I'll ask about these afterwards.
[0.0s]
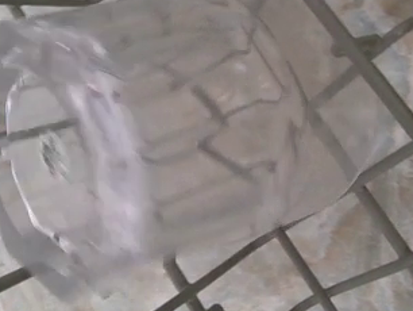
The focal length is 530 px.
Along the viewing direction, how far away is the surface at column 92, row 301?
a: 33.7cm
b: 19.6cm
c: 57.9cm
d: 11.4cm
a
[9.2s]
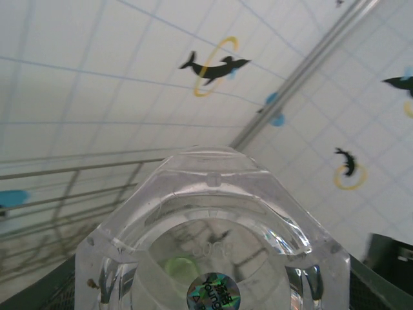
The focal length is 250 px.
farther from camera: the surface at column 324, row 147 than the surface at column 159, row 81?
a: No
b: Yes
b
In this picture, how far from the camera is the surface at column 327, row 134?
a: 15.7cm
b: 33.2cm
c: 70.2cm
c
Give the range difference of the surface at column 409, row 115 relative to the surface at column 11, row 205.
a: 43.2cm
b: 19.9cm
b
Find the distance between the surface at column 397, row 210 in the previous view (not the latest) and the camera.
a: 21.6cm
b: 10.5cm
a
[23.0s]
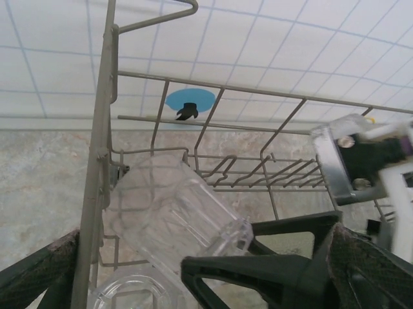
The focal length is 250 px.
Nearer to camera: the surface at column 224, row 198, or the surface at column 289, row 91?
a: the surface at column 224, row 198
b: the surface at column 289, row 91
a
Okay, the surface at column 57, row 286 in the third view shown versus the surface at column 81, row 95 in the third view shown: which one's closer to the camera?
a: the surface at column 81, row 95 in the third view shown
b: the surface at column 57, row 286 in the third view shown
b
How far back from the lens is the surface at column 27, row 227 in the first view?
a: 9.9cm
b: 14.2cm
b
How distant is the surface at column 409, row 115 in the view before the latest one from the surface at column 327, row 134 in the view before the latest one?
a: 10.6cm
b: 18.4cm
b
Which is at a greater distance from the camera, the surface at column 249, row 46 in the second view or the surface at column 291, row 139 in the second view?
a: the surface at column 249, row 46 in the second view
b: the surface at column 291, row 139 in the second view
b
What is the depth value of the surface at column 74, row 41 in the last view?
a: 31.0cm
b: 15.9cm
a
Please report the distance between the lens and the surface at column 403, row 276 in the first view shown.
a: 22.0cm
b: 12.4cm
a
